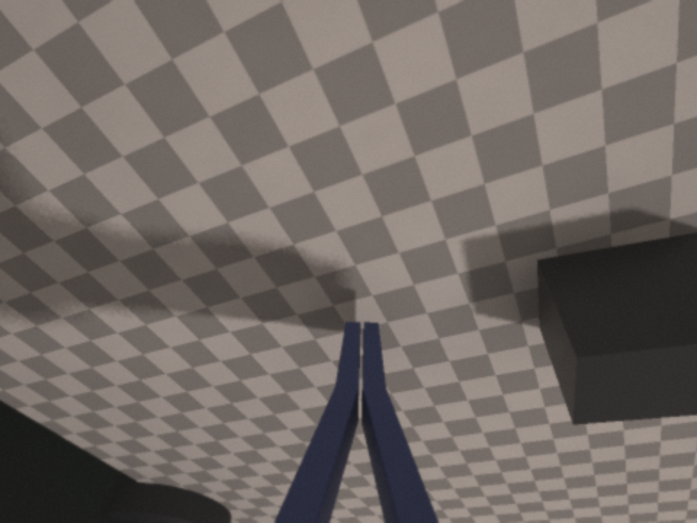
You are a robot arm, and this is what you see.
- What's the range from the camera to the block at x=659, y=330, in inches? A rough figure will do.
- 4 in.
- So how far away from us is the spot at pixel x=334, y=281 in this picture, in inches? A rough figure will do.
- 6 in.
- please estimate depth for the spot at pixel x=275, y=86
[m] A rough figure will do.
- 0.10 m.
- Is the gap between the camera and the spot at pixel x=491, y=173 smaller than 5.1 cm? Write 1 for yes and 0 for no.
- 0
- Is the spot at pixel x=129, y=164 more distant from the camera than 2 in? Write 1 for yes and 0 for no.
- 1
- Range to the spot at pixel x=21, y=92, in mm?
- 110 mm.
